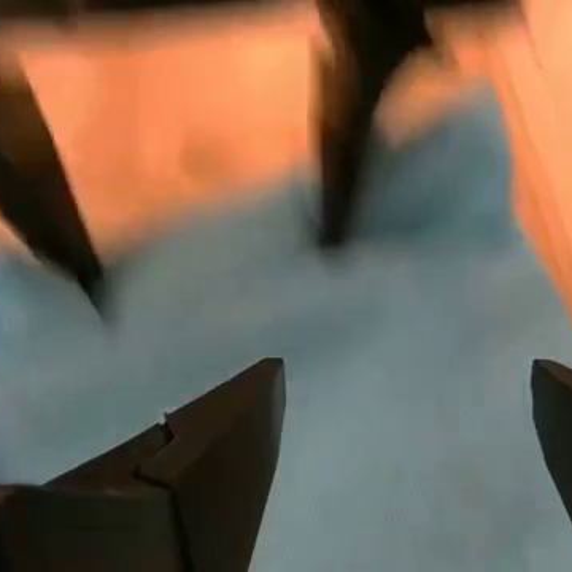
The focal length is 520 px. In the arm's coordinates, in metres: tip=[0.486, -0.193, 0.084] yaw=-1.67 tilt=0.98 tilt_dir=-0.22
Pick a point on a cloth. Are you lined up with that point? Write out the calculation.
Cloth: pixel (409, 323)
Spot straight below the gripper: (357, 470)
Offset right in the picture: about 0.018 m
Offset up in the picture: about 0.053 m
Picture right, in the arm's axes = (cos(yaw), sin(yaw)) = (cos(-1.67), sin(-1.67)) = (-0.099, -0.995)
Picture up, in the arm's axes = (-sin(yaw), cos(yaw)) = (0.995, -0.099)
Move = offset right * picture right + offset up * picture up = 0.018 * (-0.099, -0.995) + 0.053 * (0.995, -0.099) = (0.051, -0.023) m
Goal = tip + move = (0.486, -0.193) + (0.051, -0.023) = (0.537, -0.216) m
Distance to move = sqrt(0.051^2 + (-0.023)^2) = 0.056 m
Lined up (within 0.02 m)? 0.056 >= 0.02, so no
